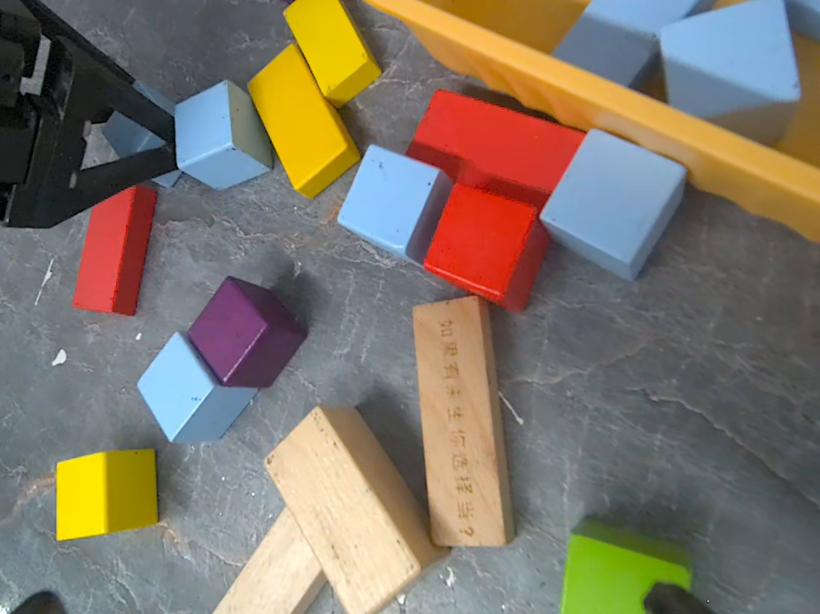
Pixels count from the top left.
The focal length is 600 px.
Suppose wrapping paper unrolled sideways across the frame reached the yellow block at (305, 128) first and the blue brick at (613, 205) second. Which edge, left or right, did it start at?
left
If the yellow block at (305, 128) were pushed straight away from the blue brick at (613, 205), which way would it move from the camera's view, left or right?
left
